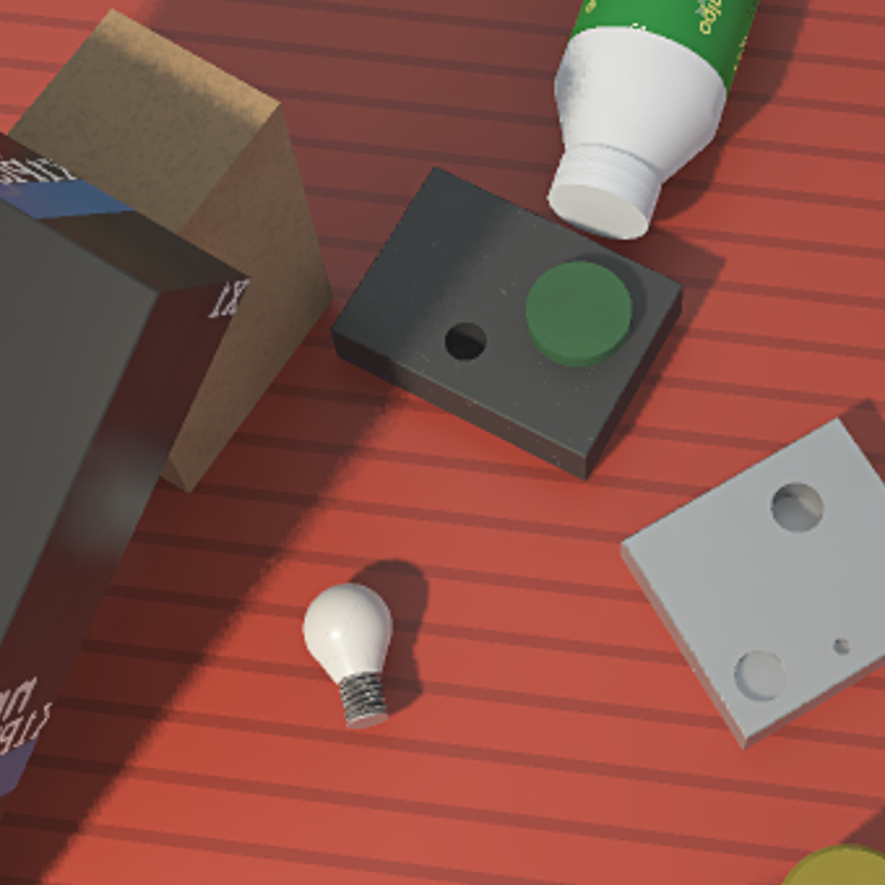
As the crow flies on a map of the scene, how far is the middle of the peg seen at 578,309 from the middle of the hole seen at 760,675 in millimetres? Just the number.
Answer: 112
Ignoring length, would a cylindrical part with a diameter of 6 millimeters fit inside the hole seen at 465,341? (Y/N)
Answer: Y.
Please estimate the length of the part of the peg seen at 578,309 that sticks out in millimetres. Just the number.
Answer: 6
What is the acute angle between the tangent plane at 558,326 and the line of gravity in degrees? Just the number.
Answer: 90
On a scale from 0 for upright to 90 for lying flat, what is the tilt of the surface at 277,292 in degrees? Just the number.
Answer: 0
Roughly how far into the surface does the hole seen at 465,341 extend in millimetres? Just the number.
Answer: 14
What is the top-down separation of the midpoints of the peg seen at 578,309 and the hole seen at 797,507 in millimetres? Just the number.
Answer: 81
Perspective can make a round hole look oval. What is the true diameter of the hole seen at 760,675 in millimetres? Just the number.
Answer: 14
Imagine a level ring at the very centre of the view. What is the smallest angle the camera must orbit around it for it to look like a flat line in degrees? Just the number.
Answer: 69
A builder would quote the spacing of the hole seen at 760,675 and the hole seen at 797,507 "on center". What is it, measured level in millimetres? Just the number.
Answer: 48
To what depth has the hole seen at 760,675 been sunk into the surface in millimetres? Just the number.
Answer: 3
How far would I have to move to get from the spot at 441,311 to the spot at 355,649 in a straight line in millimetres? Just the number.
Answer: 100
